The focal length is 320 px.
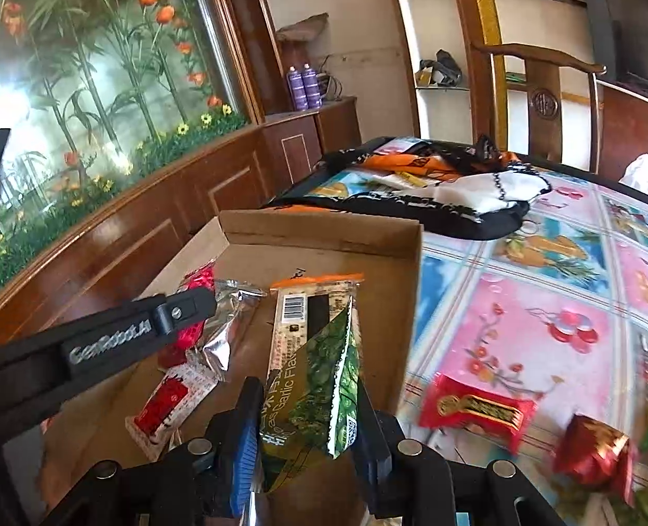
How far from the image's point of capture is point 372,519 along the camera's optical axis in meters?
0.119

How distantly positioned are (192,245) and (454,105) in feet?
4.580

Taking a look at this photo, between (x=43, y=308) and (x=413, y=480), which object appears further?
(x=43, y=308)

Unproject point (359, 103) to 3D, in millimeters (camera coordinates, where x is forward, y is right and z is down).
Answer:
(1561, 200, -863)

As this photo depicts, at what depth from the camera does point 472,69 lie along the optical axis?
41.98 inches

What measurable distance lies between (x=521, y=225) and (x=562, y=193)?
0.520 feet

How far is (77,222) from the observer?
0.740 m

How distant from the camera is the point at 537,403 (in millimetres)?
150

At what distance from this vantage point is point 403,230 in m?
0.260

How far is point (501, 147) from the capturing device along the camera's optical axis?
1.209 m

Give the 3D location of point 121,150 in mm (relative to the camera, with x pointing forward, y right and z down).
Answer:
(853, -649, -396)

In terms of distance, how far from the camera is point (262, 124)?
1269 millimetres

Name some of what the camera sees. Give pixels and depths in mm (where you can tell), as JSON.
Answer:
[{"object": "fruit-print tablecloth", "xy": [539, 319], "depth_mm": 201}, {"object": "red foil sweet", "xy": [594, 454]}, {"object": "red packet", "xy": [477, 412], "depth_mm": 141}, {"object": "green garlic-pea packet", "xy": [321, 386], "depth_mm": 89}]

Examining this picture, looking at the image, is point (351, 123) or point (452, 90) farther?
point (351, 123)

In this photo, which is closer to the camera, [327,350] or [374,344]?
[327,350]

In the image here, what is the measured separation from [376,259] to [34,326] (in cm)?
93.0

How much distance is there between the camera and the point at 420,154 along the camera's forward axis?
446 mm

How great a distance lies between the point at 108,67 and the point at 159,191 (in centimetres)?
50.6
